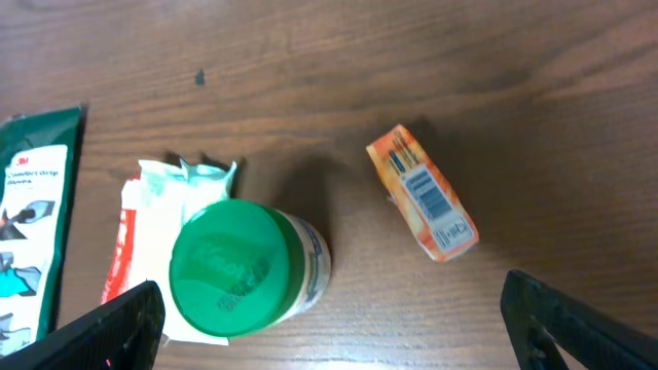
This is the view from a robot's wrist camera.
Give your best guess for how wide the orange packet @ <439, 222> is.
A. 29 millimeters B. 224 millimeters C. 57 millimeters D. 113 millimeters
A.

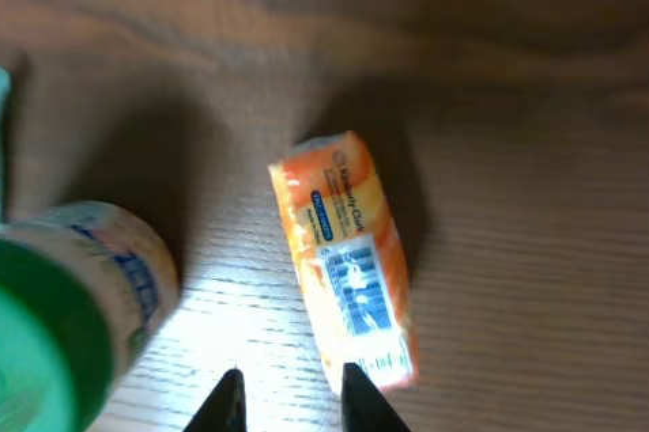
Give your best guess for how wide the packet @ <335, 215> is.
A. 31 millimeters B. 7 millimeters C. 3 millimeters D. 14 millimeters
A.

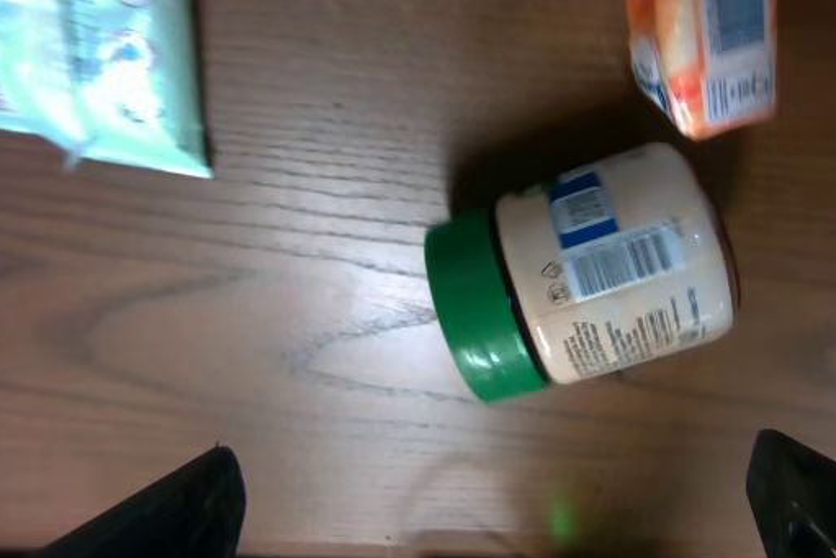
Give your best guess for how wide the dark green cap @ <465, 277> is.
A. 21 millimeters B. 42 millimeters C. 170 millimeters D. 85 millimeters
A.

